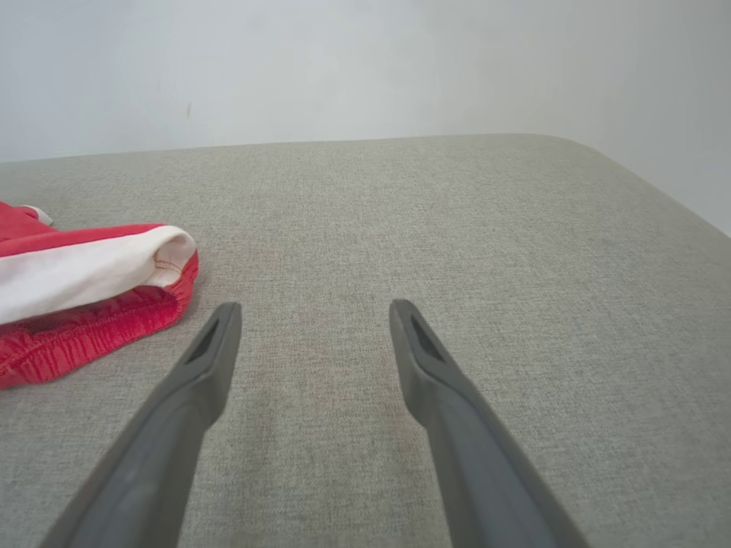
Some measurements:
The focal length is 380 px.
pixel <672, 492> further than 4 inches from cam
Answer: yes
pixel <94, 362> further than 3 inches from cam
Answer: yes
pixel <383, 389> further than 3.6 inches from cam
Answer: yes
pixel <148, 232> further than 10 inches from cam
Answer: no
